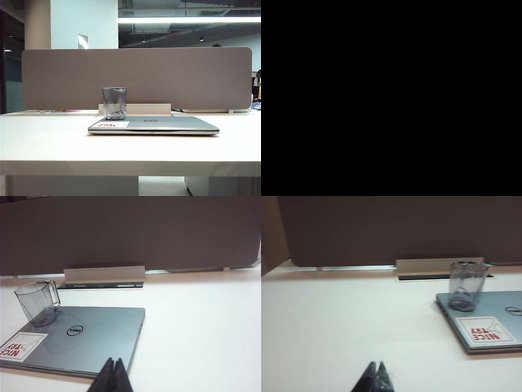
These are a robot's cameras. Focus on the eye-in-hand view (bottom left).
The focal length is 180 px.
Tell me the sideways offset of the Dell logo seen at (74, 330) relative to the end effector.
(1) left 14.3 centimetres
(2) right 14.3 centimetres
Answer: (1) left 14.3 centimetres
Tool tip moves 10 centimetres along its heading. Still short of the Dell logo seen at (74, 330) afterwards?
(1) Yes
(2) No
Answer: (1) Yes
